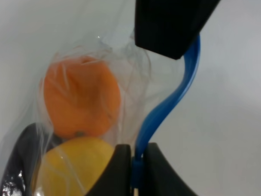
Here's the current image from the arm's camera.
Measured from the camera, the spot at pixel [148, 93] is 24.7cm away.
The camera is separated from the spot at pixel [149, 172] by 10.0cm.
From where the picture was taken, the spot at pixel [125, 139] is about 23.4cm away.
In camera coordinates, the spot at pixel [208, 99] has a depth of 22.7cm.
The depth of the spot at pixel [245, 191] is 19.5cm.
